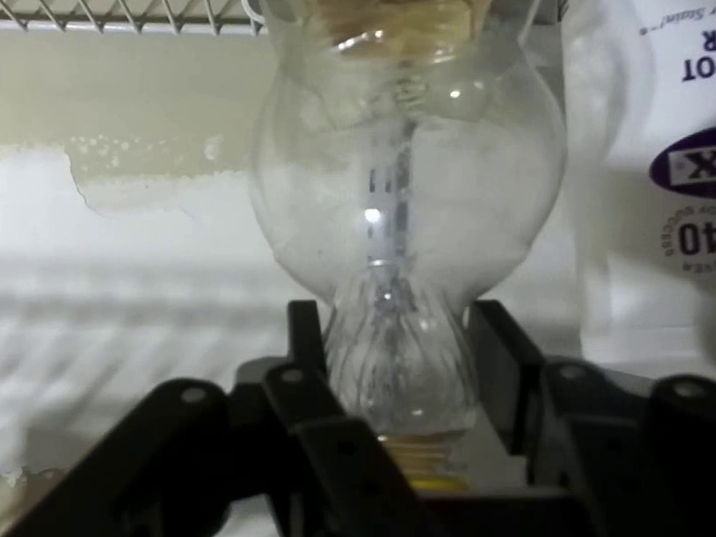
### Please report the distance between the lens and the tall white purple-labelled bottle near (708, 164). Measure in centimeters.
Approximately 23.5 cm

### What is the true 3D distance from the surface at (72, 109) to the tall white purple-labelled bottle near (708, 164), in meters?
Approximately 0.374 m

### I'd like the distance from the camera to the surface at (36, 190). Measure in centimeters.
Approximately 42.1 cm

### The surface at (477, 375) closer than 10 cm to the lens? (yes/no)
No

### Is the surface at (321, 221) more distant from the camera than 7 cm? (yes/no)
Yes

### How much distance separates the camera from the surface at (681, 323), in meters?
Approximately 0.234 m

